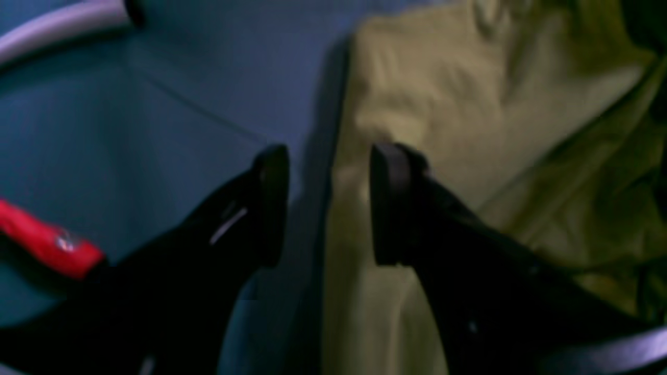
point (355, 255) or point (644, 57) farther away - Point (644, 57).
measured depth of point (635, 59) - 21.4 centimeters.
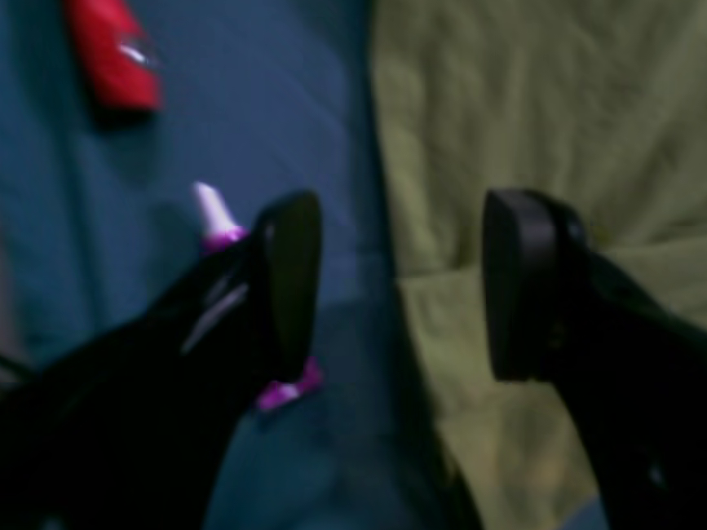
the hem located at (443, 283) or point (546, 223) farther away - The hem located at (443, 283).
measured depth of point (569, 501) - 19.8 centimeters.
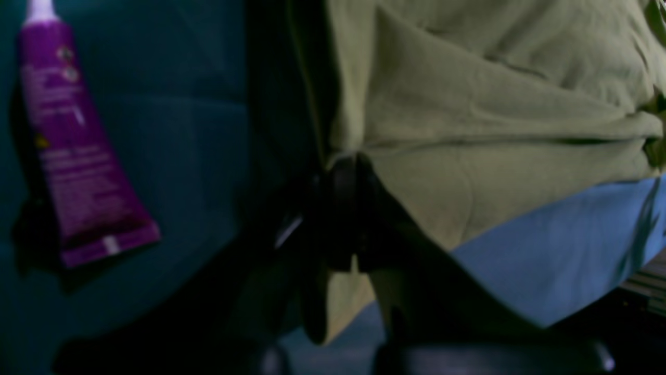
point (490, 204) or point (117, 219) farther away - Point (490, 204).
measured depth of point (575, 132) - 20.4 centimeters.
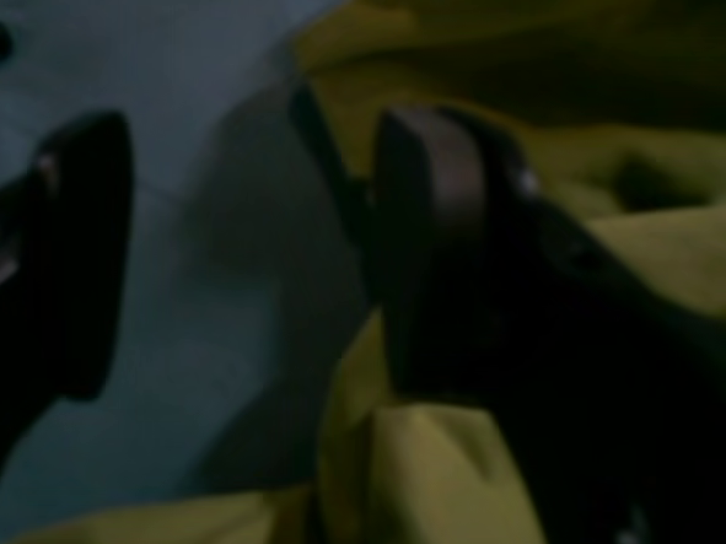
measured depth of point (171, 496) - 23.8 centimeters.
